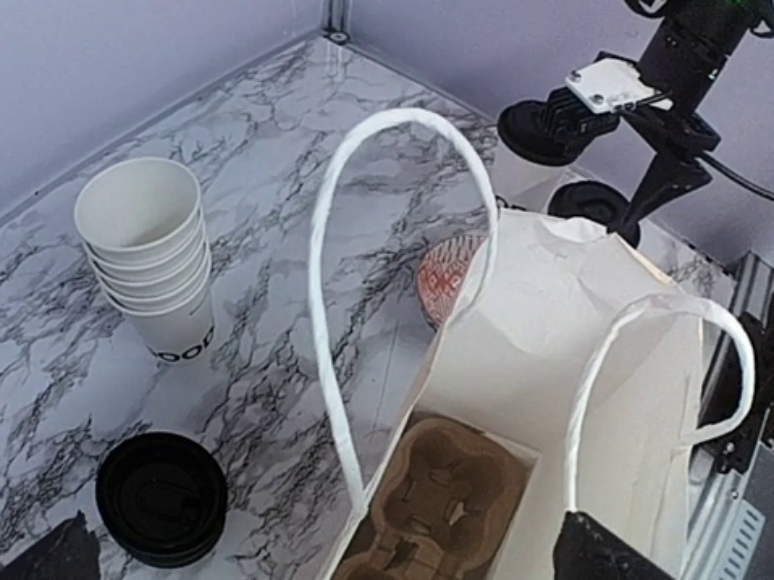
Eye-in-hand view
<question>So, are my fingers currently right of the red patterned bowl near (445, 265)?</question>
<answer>nope</answer>
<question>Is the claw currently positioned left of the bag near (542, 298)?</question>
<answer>yep</answer>
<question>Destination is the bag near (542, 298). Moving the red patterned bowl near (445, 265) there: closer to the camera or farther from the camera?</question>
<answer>closer</answer>
